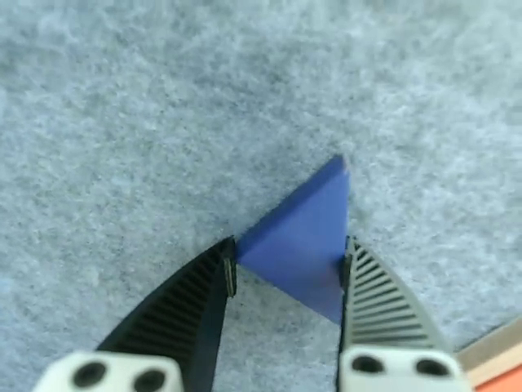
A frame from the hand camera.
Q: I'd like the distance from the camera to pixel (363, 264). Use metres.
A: 0.104 metres
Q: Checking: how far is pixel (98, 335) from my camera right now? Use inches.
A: 6.2 inches
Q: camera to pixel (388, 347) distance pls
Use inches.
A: 3.0 inches
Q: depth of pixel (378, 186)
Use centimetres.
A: 9.6 centimetres
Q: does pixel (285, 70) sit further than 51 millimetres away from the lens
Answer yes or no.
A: Yes
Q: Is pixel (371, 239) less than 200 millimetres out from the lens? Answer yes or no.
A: Yes
